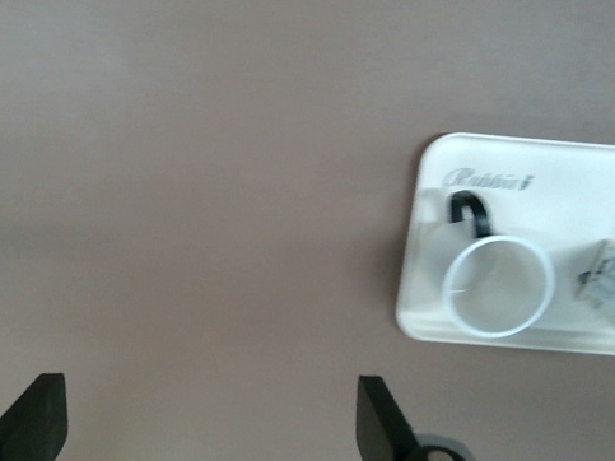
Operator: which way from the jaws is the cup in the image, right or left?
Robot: Right
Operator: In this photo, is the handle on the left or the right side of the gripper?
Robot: Right
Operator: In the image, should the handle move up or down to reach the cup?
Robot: Down
